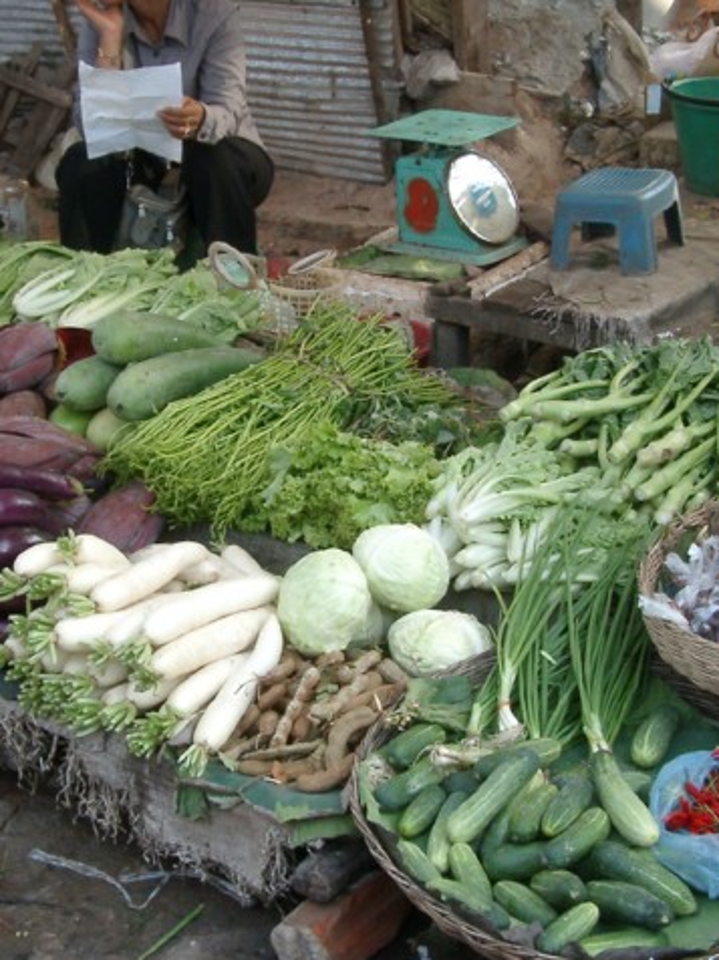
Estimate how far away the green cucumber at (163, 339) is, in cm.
457.4
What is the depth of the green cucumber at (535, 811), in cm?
301.8
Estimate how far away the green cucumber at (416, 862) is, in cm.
296.1
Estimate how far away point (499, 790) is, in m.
3.04
